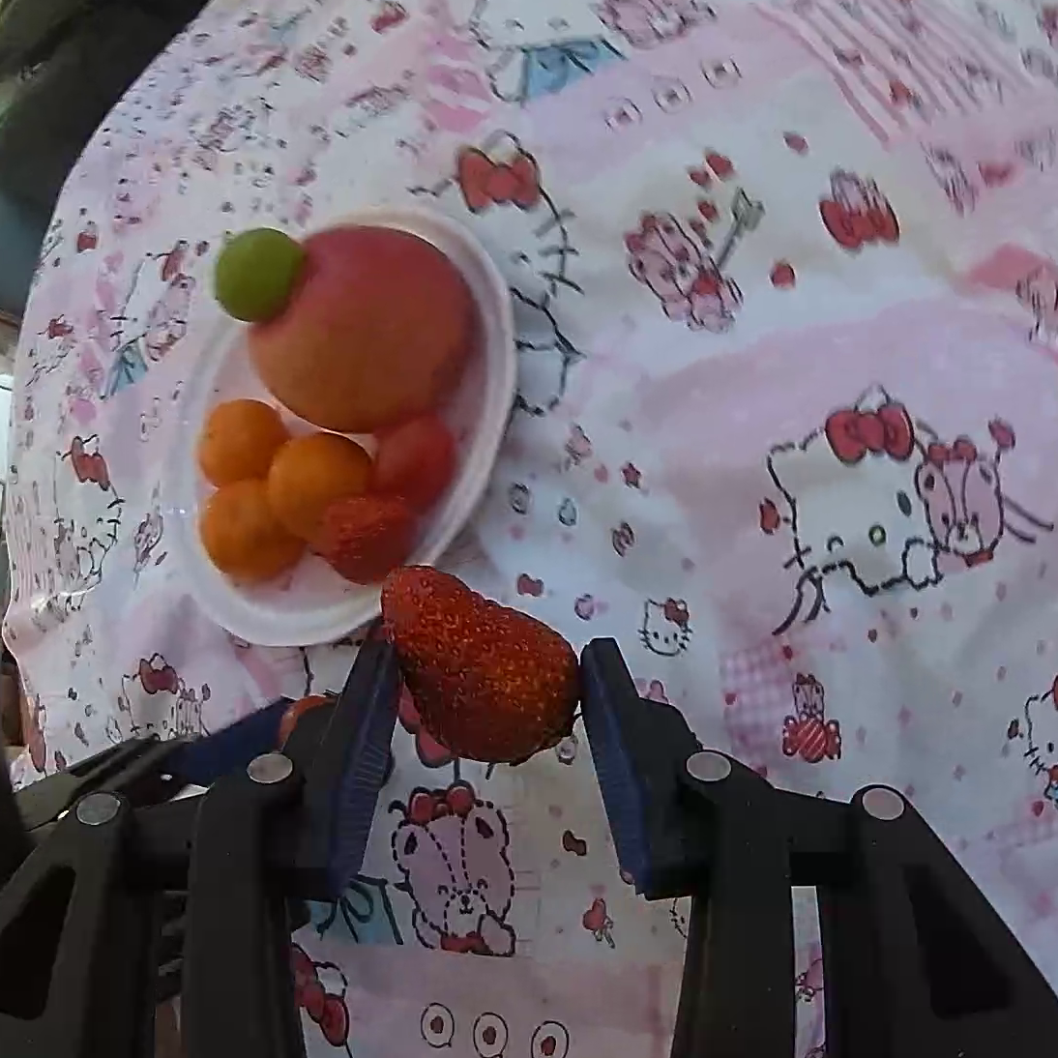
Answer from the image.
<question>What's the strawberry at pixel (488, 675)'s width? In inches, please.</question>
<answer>Somewhere near 1.7 inches.</answer>
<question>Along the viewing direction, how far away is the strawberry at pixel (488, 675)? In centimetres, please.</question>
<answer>Around 11.6 centimetres.</answer>
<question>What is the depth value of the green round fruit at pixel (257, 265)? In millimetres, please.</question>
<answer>174 millimetres, roughly.</answer>
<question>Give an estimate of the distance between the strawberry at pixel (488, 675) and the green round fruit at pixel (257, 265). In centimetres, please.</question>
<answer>My estimate is 14.7 centimetres.</answer>
